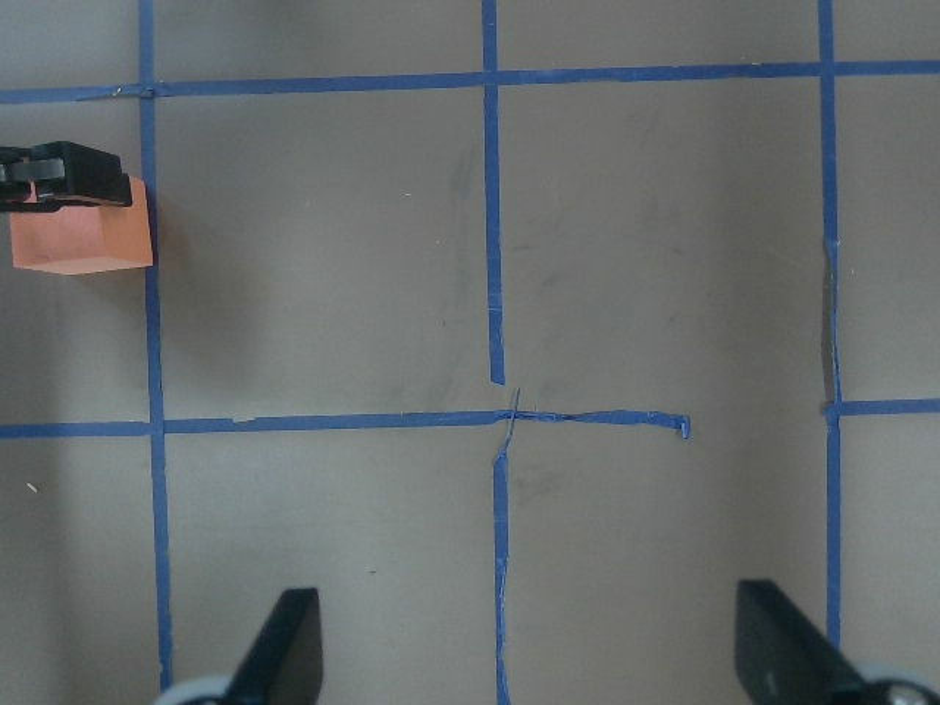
For the next grasp on the orange block, shift left or shift right?
Left
Compute the up-down displacement of the orange block from the gripper's pointing axis in the gripper's frame. Measure in cm.
10.2 centimetres up
Along the approach direction, how far is the orange block past the fingertips in cm?
27.0 centimetres
